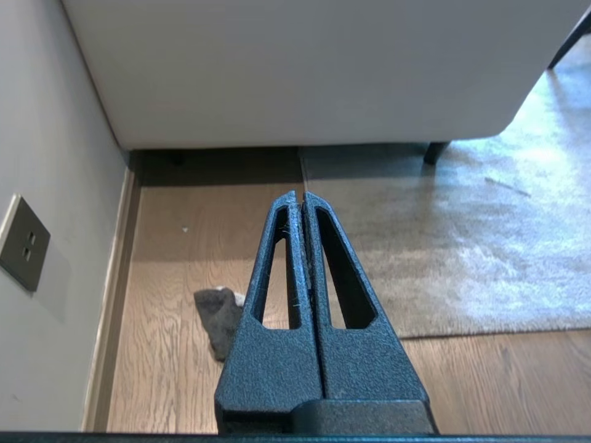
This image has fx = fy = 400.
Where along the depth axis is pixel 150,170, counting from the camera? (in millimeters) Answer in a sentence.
In this image, the depth of pixel 150,170 is roughly 978 mm.
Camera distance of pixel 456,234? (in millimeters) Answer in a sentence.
The z-distance from the camera to pixel 456,234 is 939 mm.
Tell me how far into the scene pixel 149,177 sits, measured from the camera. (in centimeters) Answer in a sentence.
The camera sees pixel 149,177 at a depth of 96.5 cm.
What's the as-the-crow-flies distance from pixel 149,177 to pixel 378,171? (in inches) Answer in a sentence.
The actual distance between pixel 149,177 and pixel 378,171 is close to 22.4 in.
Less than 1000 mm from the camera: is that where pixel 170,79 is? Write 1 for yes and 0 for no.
1
